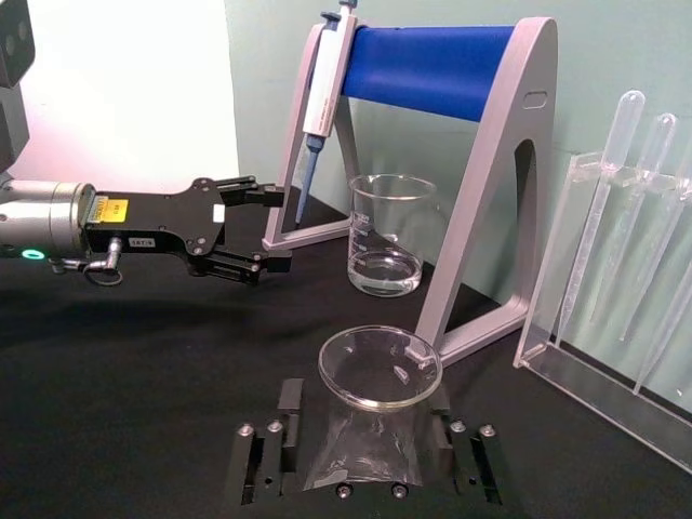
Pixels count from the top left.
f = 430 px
The distance from the camera to point x=559, y=303 is 0.370 m.
From the viewpoint of this photo, point x=118, y=211 is 0.314 m away.
The Euclidean distance from point x=118, y=211 to point x=559, y=303 measures 0.368 m.
Looking at point x=684, y=295 and point x=39, y=494, the one further back is point x=684, y=295.
